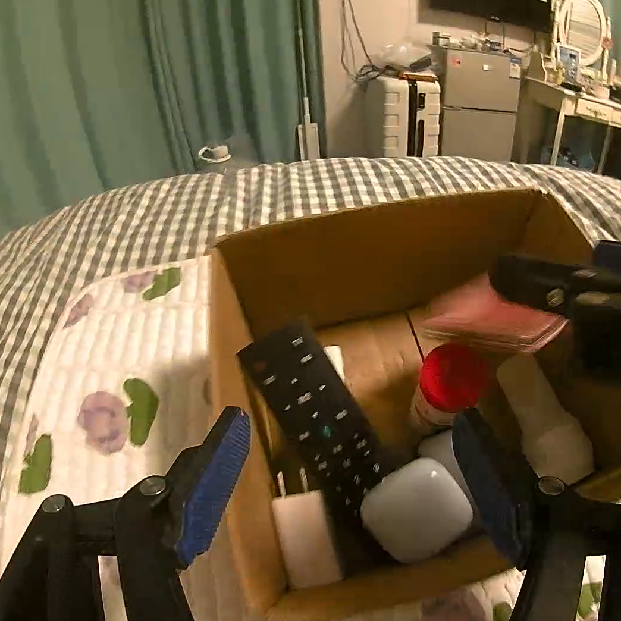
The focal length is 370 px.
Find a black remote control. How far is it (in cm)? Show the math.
Location: (339, 447)
Edges: (288, 439), (352, 398)
Size in pixels = √((352 − 288)² + (439 − 398)²) = 76 px
Actual size ≈ 4.0 cm
Distance from the camera = focal length × actual size ÷ size in pixels = 370 × 4.0 ÷ 76 = 19.5 cm
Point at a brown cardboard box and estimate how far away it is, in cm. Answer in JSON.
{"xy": [352, 273], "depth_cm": 24.2}
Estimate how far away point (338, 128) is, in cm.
189.3
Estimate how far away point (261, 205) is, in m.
0.385
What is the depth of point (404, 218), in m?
0.215
